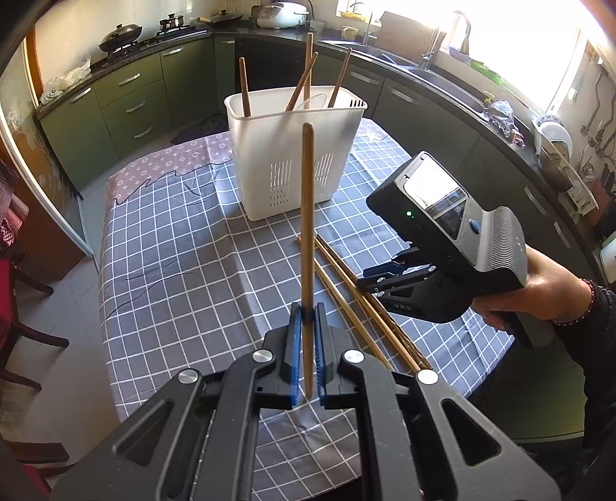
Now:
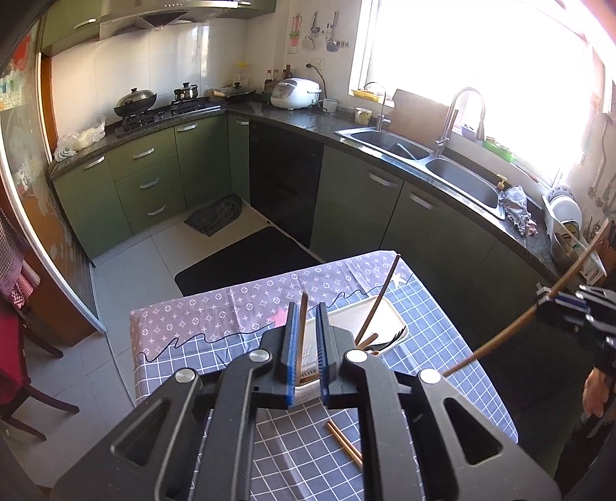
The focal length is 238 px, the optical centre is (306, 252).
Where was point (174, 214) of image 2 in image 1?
[161, 135]
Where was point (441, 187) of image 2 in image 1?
[424, 84]
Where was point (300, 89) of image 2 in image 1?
[286, 10]
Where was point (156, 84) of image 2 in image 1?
[141, 20]
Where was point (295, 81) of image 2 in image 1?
[281, 4]
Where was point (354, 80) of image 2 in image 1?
[342, 4]
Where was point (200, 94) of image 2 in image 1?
[186, 23]
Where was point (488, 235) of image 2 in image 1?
[472, 130]
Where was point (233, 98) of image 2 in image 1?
[219, 23]
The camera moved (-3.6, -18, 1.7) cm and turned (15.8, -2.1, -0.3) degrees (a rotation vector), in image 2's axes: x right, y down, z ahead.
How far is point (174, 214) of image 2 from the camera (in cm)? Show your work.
In image 1: (161, 135)
Lens distortion: too large to triangulate
Estimated depth ≈ 157.0 cm
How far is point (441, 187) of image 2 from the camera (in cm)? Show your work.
In image 1: (424, 84)
Lens distortion: too large to triangulate
Estimated depth ≈ 70.5 cm
